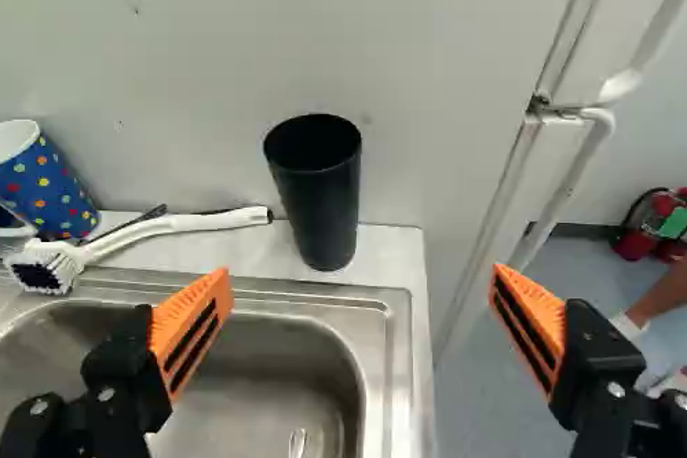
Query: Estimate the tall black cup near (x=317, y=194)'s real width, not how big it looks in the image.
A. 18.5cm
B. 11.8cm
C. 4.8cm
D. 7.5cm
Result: D
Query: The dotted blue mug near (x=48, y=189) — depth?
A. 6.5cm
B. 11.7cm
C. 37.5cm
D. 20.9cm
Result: C
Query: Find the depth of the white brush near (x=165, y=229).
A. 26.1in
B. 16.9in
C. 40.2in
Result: B
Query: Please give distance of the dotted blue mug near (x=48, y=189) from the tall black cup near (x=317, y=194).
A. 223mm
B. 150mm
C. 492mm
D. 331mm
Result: D
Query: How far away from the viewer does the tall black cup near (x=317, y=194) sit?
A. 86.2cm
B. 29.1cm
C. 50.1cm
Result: B
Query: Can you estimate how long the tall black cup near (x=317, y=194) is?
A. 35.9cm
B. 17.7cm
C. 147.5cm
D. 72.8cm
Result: B
